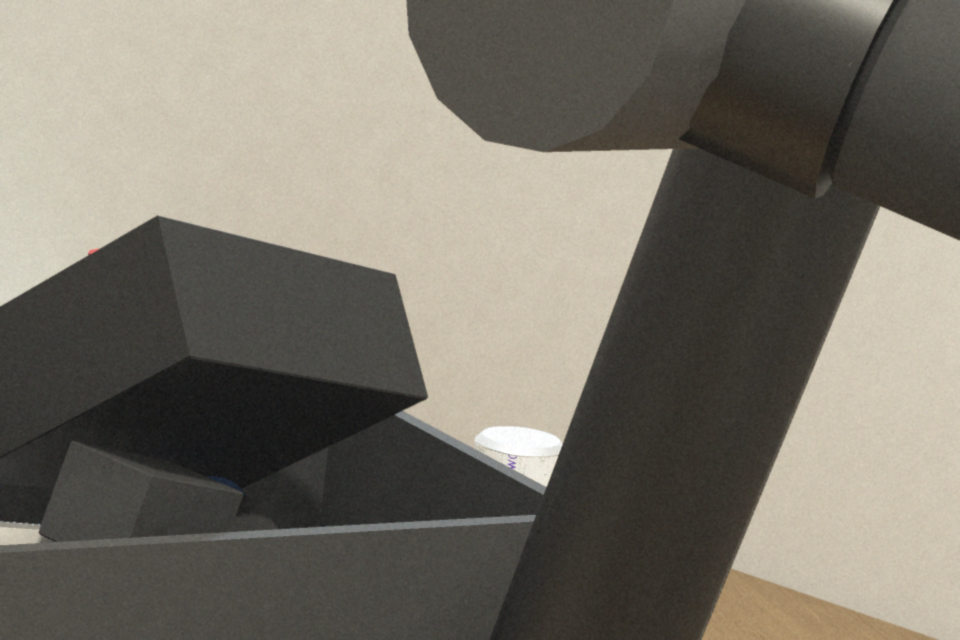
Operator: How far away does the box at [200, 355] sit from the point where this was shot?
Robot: 94.8 cm
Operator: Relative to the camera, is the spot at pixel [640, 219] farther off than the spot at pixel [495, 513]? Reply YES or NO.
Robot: YES
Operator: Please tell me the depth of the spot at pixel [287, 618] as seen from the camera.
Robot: 94.1 cm
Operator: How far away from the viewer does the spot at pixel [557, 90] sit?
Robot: 59.3 cm
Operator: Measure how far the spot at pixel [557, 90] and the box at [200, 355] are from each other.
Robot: 38.9 cm
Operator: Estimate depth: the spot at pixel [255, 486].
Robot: 120.9 cm
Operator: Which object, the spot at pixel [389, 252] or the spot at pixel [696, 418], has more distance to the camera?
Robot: the spot at pixel [389, 252]
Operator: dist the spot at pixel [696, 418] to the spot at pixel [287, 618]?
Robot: 27.0 cm
